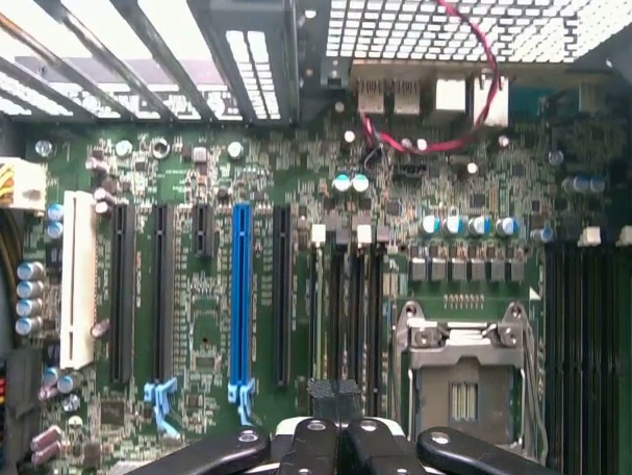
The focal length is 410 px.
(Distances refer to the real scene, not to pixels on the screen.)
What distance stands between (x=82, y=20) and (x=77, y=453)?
20.5 cm

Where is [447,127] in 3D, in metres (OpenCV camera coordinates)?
(0.070, -0.059, 0.219)

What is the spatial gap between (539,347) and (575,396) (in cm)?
3.1

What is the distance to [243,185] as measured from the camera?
0.708 feet

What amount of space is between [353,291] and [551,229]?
0.11 m

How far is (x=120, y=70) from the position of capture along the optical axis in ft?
0.50

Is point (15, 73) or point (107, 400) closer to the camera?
point (15, 73)

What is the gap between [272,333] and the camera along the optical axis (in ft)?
0.70

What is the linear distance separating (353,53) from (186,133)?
0.10 m

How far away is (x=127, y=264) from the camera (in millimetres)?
208

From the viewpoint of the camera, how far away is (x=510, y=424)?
0.21 meters

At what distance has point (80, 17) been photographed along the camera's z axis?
117 millimetres

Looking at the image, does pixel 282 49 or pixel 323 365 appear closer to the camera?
pixel 282 49

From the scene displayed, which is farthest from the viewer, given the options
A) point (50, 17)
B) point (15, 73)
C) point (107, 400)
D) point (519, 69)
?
point (107, 400)

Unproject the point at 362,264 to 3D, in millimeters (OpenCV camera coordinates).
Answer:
(24, 14, 213)

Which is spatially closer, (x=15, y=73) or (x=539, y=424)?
(x=15, y=73)

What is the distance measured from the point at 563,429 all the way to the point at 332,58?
22.1cm

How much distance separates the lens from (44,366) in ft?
0.68

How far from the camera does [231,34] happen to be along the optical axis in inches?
4.79

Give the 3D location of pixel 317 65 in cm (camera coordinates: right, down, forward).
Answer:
(0.0, -7.9, 18.8)

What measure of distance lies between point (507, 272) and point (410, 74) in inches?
4.43

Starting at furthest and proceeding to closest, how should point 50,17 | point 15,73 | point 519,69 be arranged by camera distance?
point 519,69 → point 15,73 → point 50,17

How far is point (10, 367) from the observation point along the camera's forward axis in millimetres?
189
